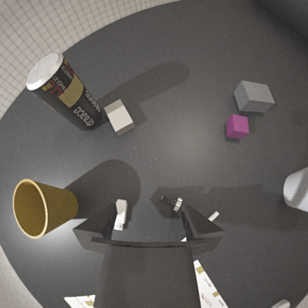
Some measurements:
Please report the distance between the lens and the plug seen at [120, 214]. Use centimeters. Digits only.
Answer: 18.5
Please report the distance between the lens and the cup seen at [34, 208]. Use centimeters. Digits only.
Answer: 15.3
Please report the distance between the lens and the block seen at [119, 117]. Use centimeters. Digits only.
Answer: 20.7
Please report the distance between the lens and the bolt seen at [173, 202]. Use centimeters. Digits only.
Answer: 18.3
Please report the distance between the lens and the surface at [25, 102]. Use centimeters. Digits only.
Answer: 25.8
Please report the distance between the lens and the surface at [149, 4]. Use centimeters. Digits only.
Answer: 34.2
